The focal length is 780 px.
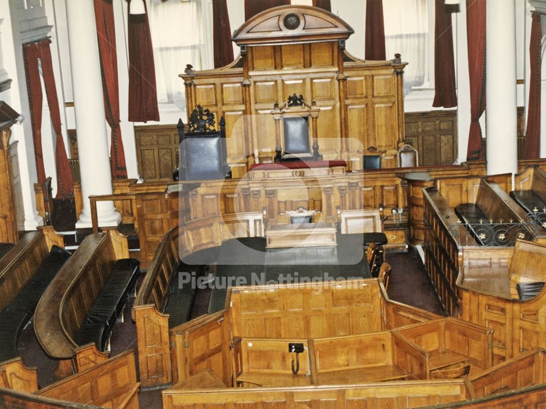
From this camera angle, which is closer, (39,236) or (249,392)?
(249,392)

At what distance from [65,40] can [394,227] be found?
24.6 feet

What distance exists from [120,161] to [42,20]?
2.89 metres

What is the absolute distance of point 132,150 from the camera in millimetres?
15173

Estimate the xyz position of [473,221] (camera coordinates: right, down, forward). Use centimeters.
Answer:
(260, 22, 1008)

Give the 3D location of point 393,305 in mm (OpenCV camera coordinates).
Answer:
(1169, 973, 7499)

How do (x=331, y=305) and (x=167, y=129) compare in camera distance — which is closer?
(x=331, y=305)

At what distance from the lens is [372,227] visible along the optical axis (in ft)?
33.9

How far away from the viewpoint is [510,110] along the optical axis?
1210cm

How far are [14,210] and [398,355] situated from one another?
6019mm

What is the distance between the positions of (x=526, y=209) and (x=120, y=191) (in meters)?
6.11

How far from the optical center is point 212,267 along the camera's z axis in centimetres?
1044

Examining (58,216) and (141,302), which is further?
(58,216)

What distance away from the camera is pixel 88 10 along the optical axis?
11.5 metres

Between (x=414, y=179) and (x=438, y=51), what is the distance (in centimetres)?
478

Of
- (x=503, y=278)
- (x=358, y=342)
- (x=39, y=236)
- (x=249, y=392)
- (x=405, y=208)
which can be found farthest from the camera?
(x=405, y=208)

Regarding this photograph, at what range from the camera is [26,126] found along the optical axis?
11406 millimetres

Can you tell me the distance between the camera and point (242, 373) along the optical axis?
279 inches

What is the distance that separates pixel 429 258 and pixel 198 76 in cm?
562

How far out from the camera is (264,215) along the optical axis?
404 inches

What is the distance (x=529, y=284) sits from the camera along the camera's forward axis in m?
7.71

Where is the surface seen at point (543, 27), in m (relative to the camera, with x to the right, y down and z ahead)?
(4.94, -3.23, 14.20)

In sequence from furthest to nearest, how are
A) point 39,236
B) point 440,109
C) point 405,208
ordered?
point 440,109, point 405,208, point 39,236
